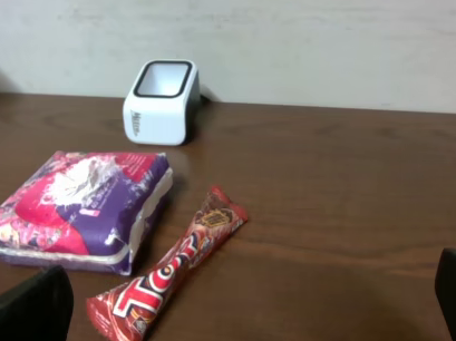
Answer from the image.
Measured from the camera, the purple pack is 288 mm away.
To fit around the purple pack, the fingers should spread 129 mm.
